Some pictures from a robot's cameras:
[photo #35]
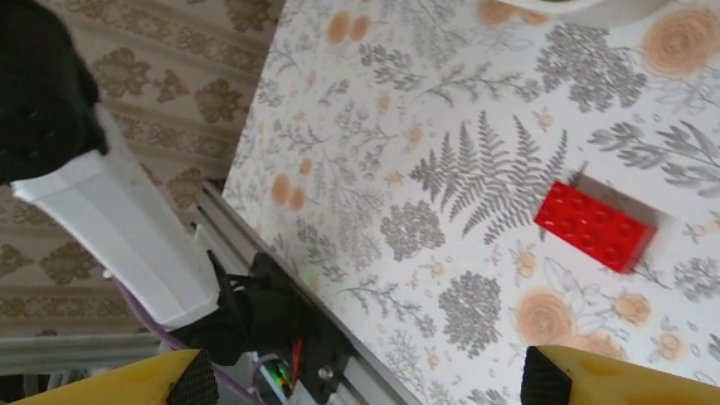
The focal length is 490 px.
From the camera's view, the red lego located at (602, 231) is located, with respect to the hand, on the right.
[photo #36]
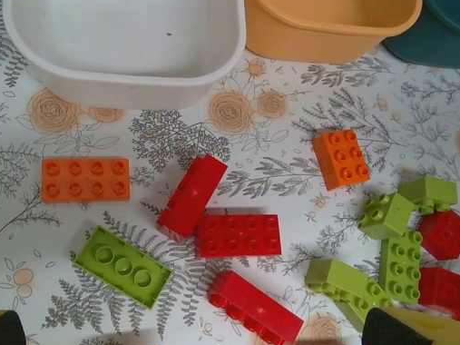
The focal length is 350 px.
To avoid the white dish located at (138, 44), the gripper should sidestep right.
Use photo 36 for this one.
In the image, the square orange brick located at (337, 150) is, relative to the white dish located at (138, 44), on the right.
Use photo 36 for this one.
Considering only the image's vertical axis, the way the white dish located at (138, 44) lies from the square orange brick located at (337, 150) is up.
